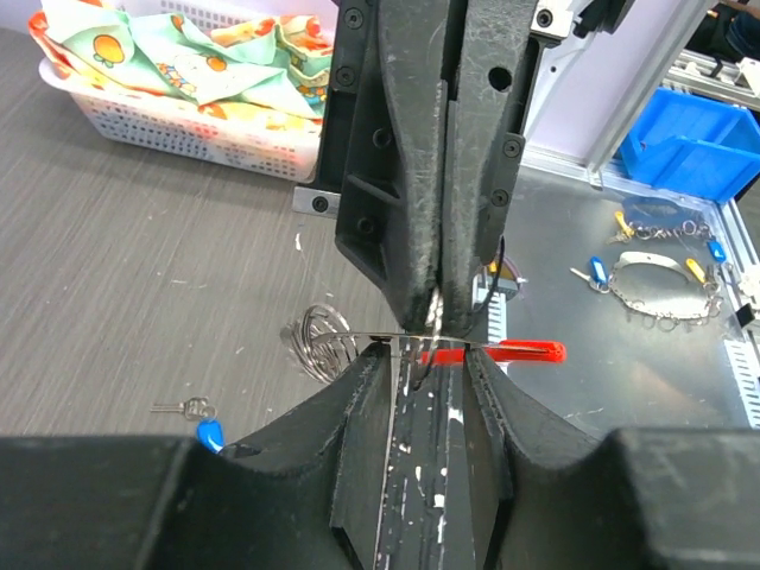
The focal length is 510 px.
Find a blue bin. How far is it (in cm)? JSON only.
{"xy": [696, 147], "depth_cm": 85.2}
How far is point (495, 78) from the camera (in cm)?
15.3
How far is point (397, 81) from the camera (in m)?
0.14
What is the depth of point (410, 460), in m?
0.53
